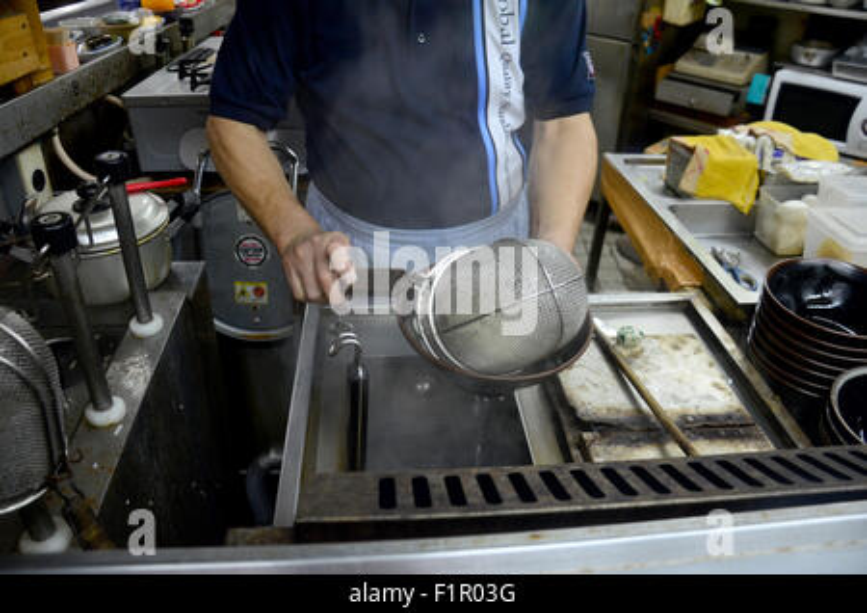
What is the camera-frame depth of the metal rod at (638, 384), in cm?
113.0
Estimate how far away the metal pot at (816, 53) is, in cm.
352.5
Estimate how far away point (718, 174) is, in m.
1.98
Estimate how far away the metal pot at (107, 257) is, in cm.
132.6
